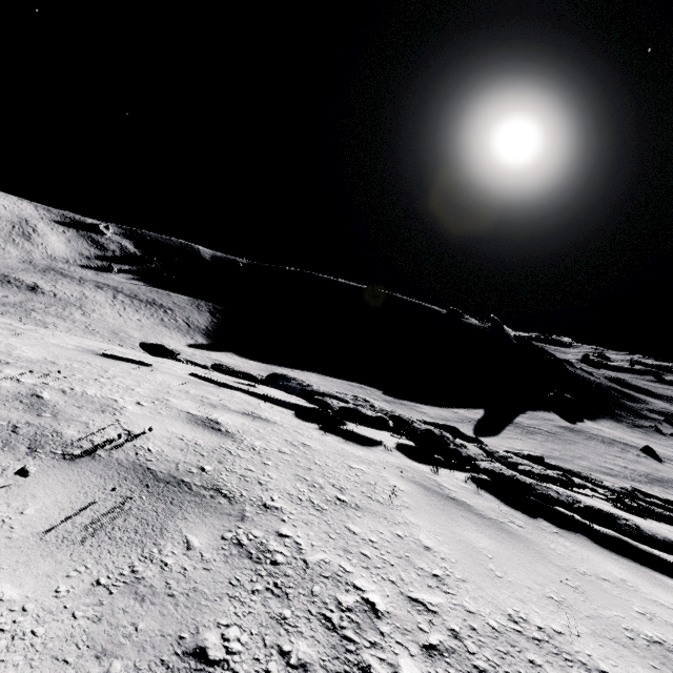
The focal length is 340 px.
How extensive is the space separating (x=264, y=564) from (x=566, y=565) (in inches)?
96.8

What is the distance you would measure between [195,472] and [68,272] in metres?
97.2

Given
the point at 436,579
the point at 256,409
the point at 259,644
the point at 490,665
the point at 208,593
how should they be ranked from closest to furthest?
the point at 259,644 < the point at 208,593 < the point at 490,665 < the point at 436,579 < the point at 256,409

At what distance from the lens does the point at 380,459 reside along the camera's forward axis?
12.7 ft

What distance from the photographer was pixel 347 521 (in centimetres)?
214

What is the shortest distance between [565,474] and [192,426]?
864 centimetres

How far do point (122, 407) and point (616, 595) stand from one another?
155 inches

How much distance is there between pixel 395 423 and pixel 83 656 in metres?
7.28

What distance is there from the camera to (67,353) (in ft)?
15.5

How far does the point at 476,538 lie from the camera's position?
2.52m

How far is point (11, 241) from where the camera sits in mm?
78125

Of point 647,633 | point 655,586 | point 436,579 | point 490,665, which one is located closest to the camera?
point 490,665

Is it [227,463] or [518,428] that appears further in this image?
[518,428]

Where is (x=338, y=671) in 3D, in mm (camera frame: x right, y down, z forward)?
(5, 1160, 1165)

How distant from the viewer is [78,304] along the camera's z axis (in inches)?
2174

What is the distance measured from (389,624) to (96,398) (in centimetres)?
267

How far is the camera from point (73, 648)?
0.98m

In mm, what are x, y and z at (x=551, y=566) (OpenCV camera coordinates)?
(1586, 1695, 2482)

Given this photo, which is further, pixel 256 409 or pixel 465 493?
pixel 256 409

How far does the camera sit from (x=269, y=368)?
191 ft

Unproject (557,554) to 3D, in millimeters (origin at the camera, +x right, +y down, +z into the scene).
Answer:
(1815, 1790, 2760)

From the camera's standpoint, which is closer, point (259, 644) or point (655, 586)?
point (259, 644)

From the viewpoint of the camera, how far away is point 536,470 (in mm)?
6914
